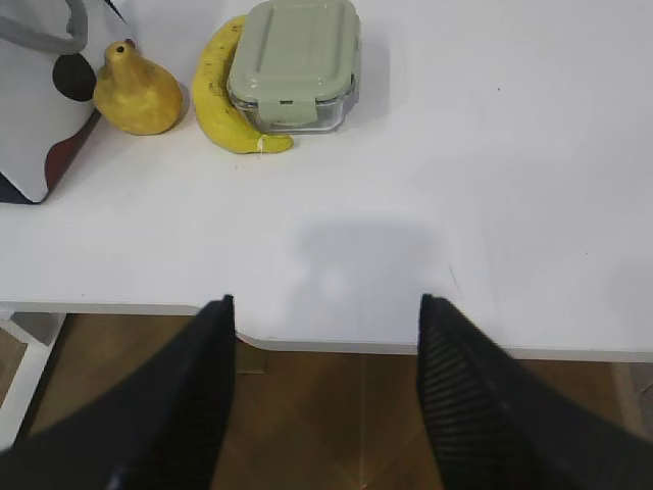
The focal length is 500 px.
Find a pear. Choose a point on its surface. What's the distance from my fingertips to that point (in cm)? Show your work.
Where the fingertips would meet: pixel (324, 331), depth: about 12.1 cm
Pear: pixel (138, 92), depth: about 42.5 cm
Forward = object depth - fingertip depth = 42.5 - 12.1 = 30.4 cm
Right of the fingertips: about -15.9 cm
Down from the fingertips: about -13.9 cm
Straight-line distance = sqrt(forward^2 + right^2 + down^2) = sqrt(30.4^2 + (-15.9)^2 + (-13.9)^2) = 37.0 cm
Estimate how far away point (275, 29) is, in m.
0.439
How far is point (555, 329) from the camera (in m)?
0.336
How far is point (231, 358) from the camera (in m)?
0.114
